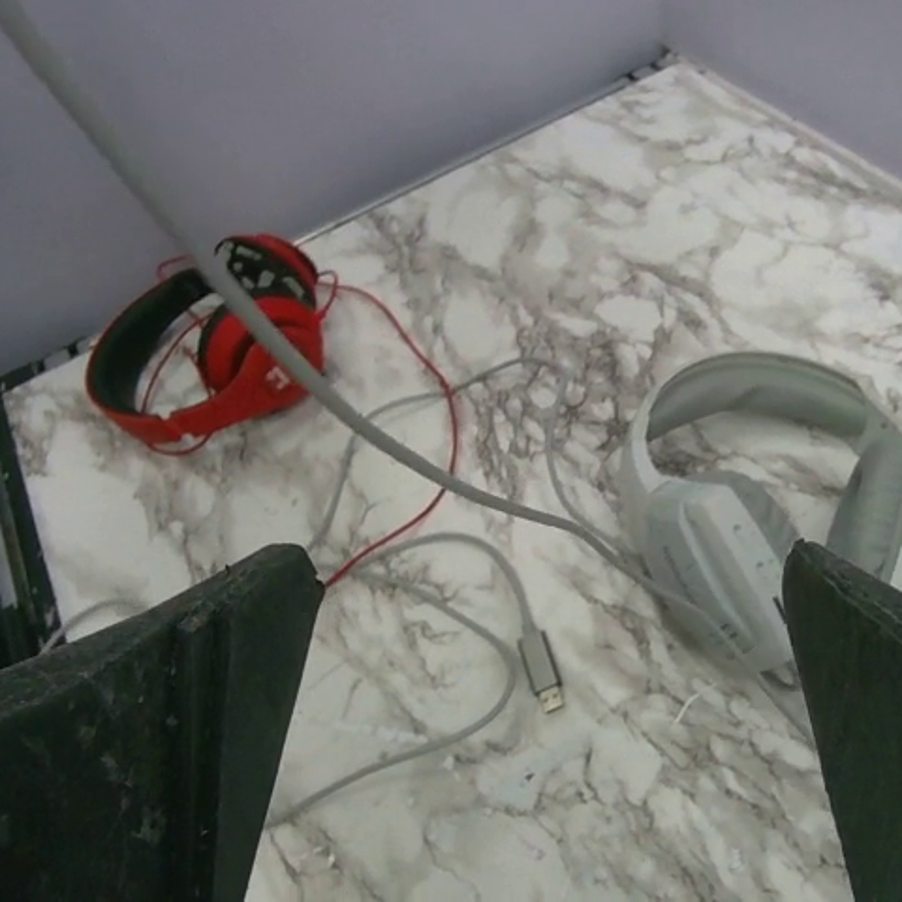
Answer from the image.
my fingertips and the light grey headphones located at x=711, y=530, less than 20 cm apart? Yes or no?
no

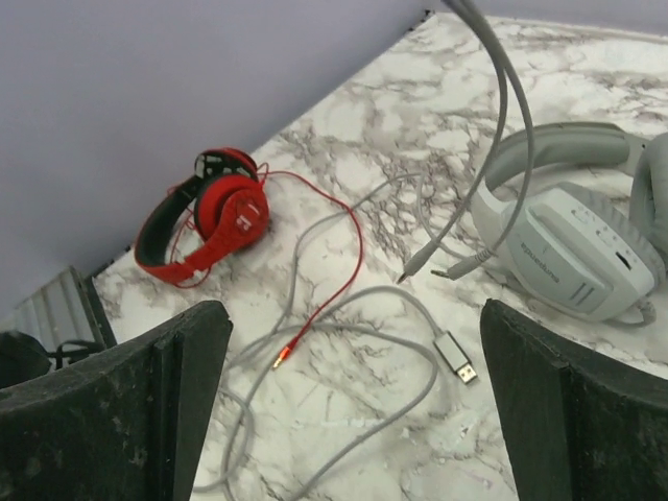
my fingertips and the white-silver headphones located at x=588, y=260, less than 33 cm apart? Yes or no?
yes

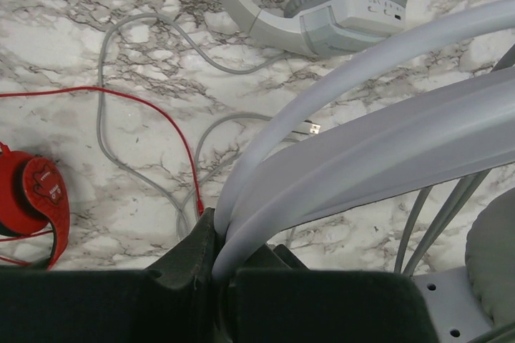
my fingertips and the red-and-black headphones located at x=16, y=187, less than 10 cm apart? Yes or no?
no

